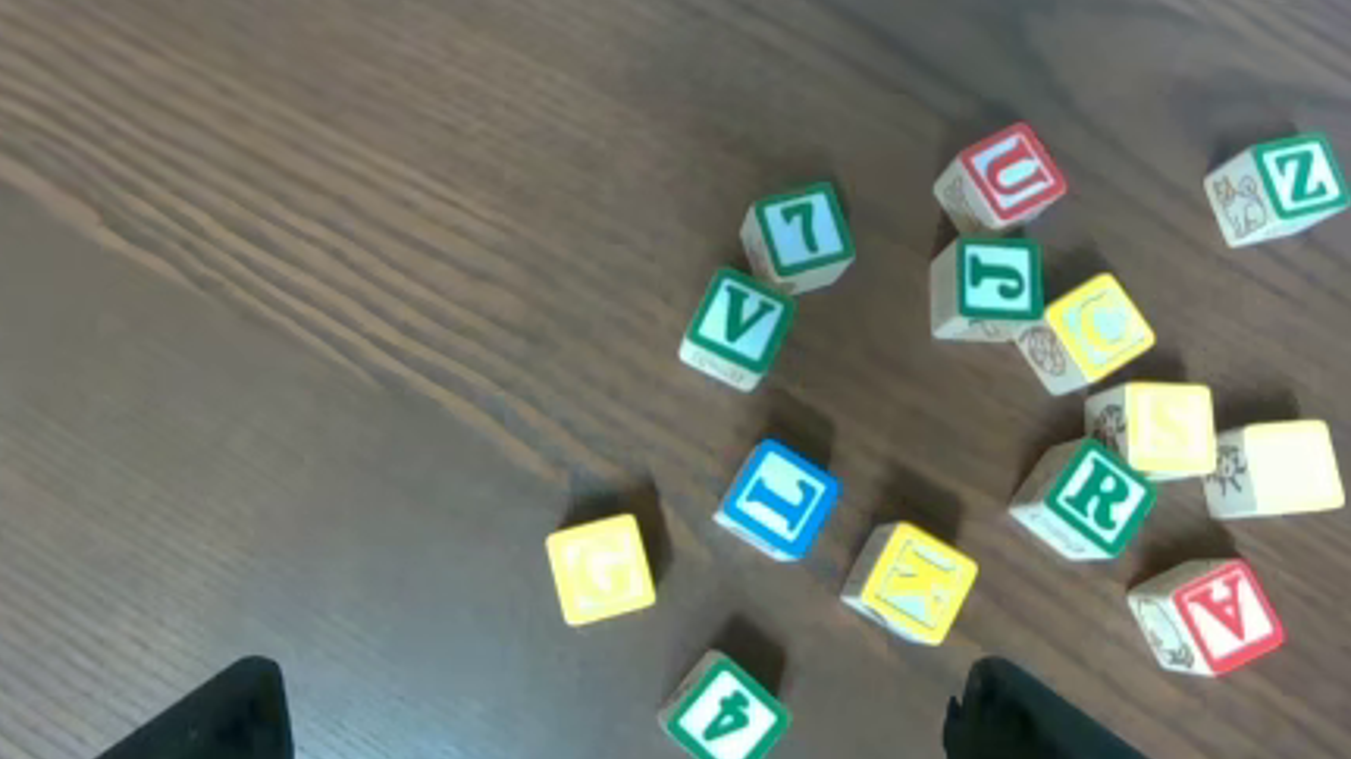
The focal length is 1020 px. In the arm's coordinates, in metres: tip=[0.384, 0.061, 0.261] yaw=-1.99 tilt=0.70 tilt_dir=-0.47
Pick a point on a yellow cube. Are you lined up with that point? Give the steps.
Yellow cube: at (600, 575)
Spot straight below the gripper: (573, 640)
Offset right in the picture ~ 0.008 m
Offset up in the picture ~ 0.021 m
Picture right, in the arm's axes = (cos(yaw), sin(yaw)) = (cos(-1.99), sin(-1.99)) = (-0.407, -0.913)
Picture up, in the arm's axes = (-sin(yaw), cos(yaw)) = (0.913, -0.407)
Move = offset right * picture right + offset up * picture up = 0.008 * (-0.407, -0.913) + 0.021 * (0.913, -0.407) = (0.016, -0.016) m
Goal = tip + move = (0.384, 0.061) + (0.016, -0.016) = (0.400, 0.045) m
Distance to move = sqrt(0.016**2 + (-0.016)**2) = 0.023 m
Lined up (within 0.02 m)? 0.023 >= 0.02, so no
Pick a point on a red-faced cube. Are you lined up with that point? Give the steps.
Red-faced cube: at (998, 186)
Spot straight below the gripper: (573, 640)
Offset right in the picture ~ 0.148 m
Offset up in the picture ~ 0.157 m
Picture right, in the arm's axes = (cos(yaw), sin(yaw)) = (cos(-1.99), sin(-1.99)) = (-0.407, -0.913)
Picture up, in the arm's axes = (-sin(yaw), cos(yaw)) = (0.913, -0.407)
Move = offset right * picture right + offset up * picture up = 0.148 * (-0.407, -0.913) + 0.157 * (0.913, -0.407) = (0.083, -0.199) m
Goal = tip + move = (0.384, 0.061) + (0.083, -0.199) = (0.467, -0.138) m
Distance to move = sqrt(0.083**2 + (-0.199)**2) = 0.216 m
Lined up (within 0.02 m)? 0.216 >= 0.02, so no
